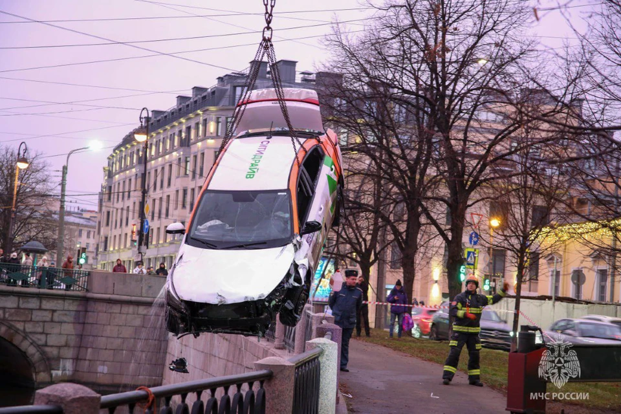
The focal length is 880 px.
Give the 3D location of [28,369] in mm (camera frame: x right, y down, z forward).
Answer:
(-12278, 7074, 38406)

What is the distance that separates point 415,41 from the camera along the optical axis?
26391 millimetres

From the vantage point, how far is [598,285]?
46156mm

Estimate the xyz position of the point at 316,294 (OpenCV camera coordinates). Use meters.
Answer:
(0.36, 5.15, 51.91)

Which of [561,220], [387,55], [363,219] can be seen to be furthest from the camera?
[363,219]

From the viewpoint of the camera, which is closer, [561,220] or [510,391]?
[510,391]

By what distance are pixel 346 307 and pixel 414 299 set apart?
3323cm

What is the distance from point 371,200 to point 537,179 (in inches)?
740

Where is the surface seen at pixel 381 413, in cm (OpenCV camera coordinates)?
(100, 290, 1244)

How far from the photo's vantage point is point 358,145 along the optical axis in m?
28.2

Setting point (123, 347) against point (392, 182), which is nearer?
point (392, 182)

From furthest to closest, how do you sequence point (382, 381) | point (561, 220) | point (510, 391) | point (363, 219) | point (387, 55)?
point (363, 219) > point (387, 55) > point (561, 220) > point (382, 381) > point (510, 391)

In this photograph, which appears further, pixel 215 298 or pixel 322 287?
pixel 322 287

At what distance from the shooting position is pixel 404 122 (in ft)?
97.8

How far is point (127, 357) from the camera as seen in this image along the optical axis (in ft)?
126

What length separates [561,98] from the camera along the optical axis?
30.2 feet

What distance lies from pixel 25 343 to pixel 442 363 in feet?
72.7

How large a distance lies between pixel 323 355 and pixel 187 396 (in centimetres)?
455

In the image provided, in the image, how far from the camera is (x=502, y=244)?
27.4 meters

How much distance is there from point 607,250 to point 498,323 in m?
11.2

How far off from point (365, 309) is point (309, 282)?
14490mm

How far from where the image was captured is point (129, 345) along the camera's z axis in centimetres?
3797

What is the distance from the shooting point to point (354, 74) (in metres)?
27.5
